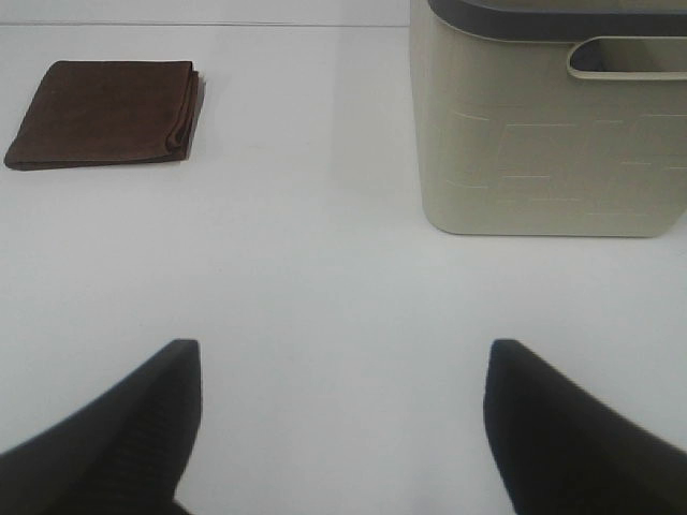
* **the brown folded cloth towel at [102, 113] distance from viewpoint:** 55 cm
* **estimated depth of pixel [356, 200]:** 49 cm
* **which nearer pixel [554, 184] vs pixel [463, 455]:** Pixel [463, 455]
